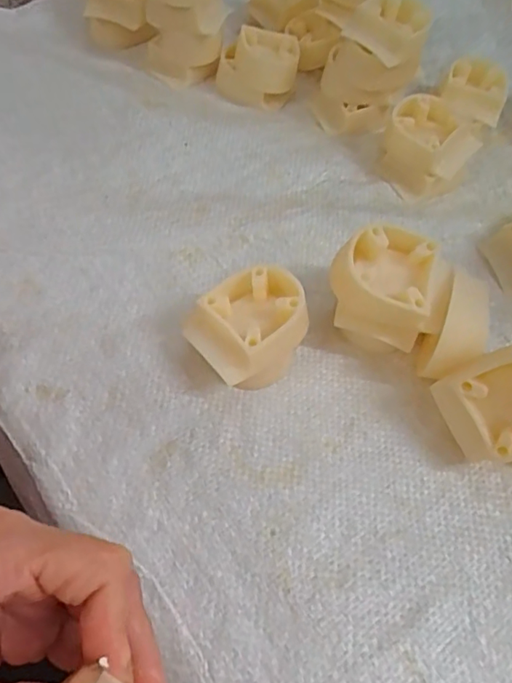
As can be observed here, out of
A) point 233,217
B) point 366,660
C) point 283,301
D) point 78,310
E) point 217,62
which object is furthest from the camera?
point 217,62

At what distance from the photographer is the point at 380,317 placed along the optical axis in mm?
272

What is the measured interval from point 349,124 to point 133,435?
0.294 metres

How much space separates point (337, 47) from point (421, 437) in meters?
0.292

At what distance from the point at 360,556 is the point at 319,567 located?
21 millimetres

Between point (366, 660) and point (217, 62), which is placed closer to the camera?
point (366, 660)

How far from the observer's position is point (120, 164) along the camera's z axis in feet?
1.198

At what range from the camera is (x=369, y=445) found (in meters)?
0.279

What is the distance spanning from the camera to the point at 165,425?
0.276 metres

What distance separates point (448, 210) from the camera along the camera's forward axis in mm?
377

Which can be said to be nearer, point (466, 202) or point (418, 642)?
point (418, 642)

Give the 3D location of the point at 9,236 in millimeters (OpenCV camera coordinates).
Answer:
(-149, -63, 320)

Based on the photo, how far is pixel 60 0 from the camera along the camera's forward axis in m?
0.478

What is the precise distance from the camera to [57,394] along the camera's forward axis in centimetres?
27.9

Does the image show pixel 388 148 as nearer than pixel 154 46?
Yes

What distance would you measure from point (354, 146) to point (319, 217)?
9.2 centimetres

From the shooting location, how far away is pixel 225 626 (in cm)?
23.1

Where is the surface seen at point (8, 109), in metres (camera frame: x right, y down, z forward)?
(-0.184, -0.173, 0.391)

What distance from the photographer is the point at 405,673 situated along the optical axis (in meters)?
0.227

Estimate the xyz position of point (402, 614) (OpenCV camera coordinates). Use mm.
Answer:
(65, 121, 239)

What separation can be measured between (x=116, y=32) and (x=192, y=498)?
1.291 ft

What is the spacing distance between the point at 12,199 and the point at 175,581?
25.4 centimetres

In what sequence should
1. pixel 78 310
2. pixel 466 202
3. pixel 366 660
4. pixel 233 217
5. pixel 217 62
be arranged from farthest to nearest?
pixel 217 62 → pixel 466 202 → pixel 233 217 → pixel 78 310 → pixel 366 660
